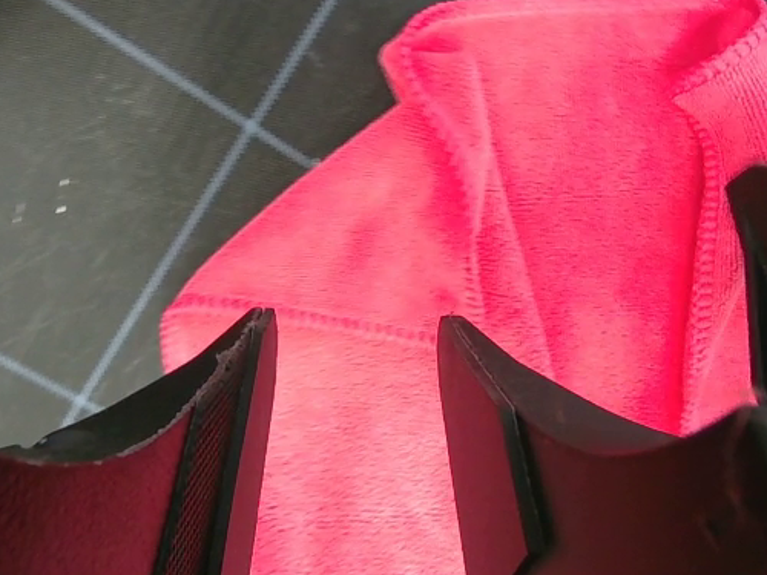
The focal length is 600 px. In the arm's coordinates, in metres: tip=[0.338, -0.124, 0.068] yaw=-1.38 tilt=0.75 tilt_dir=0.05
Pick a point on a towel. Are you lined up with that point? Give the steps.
Towel: at (533, 195)
Spot straight below the gripper: (339, 291)
Offset right in the picture ~ 0.065 m
Offset up in the picture ~ 0.030 m
Picture right, in the arm's axes = (cos(yaw), sin(yaw)) = (cos(-1.38), sin(-1.38)) = (0.190, -0.982)
Picture up, in the arm's axes = (-sin(yaw), cos(yaw)) = (0.982, 0.190)
Move = offset right * picture right + offset up * picture up = 0.065 * (0.190, -0.982) + 0.030 * (0.982, 0.190) = (0.042, -0.058) m
New position = tip + move = (0.338, -0.124) + (0.042, -0.058) = (0.380, -0.182) m
Distance to move = sqrt(0.042**2 + (-0.058)**2) = 0.072 m
Lined up (within 0.02 m)? 0.072 >= 0.02, so no
